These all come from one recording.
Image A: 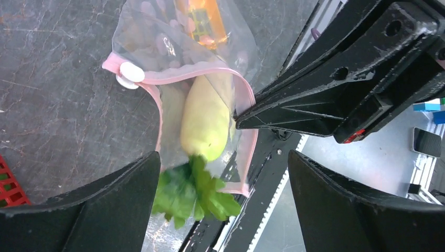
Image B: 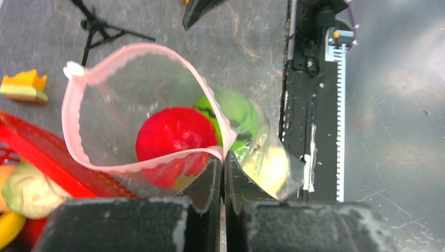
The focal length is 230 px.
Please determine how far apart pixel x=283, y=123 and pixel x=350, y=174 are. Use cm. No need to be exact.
16 cm
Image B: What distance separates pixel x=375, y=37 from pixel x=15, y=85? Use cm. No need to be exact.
80 cm
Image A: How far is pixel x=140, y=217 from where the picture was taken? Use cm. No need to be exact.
11 cm
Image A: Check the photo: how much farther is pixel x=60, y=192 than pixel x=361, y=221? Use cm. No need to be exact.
26 cm
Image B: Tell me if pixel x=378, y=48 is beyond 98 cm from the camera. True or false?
False
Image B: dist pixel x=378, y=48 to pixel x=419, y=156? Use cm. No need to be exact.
25 cm
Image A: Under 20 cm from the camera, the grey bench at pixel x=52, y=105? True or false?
False
